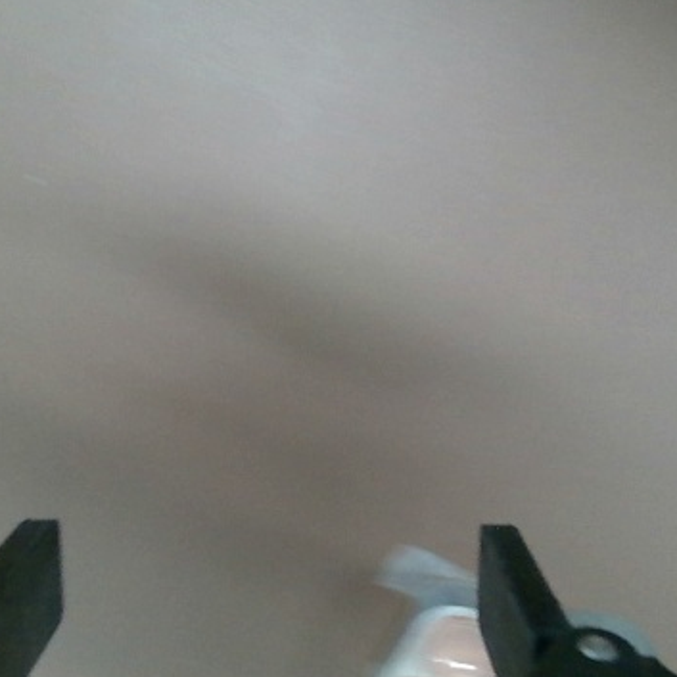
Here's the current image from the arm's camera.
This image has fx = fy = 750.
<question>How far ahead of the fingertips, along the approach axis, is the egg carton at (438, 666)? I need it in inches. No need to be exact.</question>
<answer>10 in.</answer>
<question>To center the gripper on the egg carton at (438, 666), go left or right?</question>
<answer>Right.</answer>
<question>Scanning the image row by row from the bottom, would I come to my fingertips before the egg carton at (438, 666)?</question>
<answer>No.</answer>
